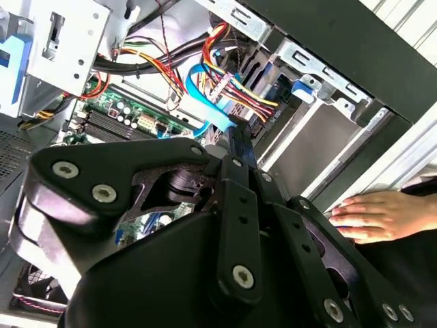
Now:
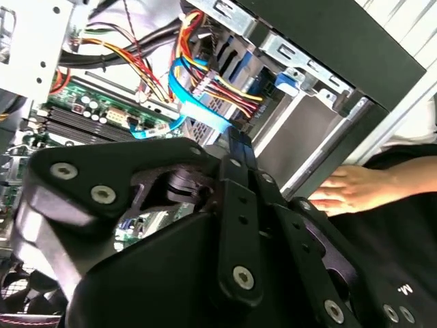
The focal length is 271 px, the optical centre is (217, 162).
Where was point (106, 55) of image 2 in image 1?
[140, 64]
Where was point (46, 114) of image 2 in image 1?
[84, 116]
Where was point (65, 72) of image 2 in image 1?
[104, 79]
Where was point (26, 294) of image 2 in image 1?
[48, 283]
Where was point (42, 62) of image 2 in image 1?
[80, 60]
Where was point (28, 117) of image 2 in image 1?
[70, 119]
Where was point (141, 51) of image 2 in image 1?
[172, 61]
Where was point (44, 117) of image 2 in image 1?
[82, 118]
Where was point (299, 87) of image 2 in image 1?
[316, 95]
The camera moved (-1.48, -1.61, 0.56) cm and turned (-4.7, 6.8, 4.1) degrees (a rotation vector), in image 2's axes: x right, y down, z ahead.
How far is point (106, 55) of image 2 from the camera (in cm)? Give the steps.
Same point in image 1: (140, 64)
Lens distortion: small
With the camera's turn undone = (140, 64) rotated by (4.7, -6.8, -4.1) degrees = (92, 40)
Disparity in y = 40 − 55 = -15 px
Pixels from centre = 40 − 162 = -122 px
Depth = (focal length × move down − pixels from centre × move ahead) / disparity = (271 × (-1.61) − (-122) × 0.56) / (-15) = (-436.31 − (-68.32)) / (-15) = -367.99 / (-15) = 24.5 cm
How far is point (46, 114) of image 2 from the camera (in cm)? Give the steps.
Same point in image 1: (84, 116)
Lens distortion: small
With the camera's turn undone = (84, 116) rotated by (4.7, -6.8, -4.1) degrees = (35, 100)
Disparity in y = 100 − 114 = -14 px
Pixels from centre = 100 − 162 = -62 px
Depth = (focal length × move down − pixels from centre × move ahead) / disparity = (271 × (-1.61) − (-62) × 0.56) / (-14) = (-436.31 − (-34.72)) / (-14) = -401.59 / (-14) = 28.7 cm
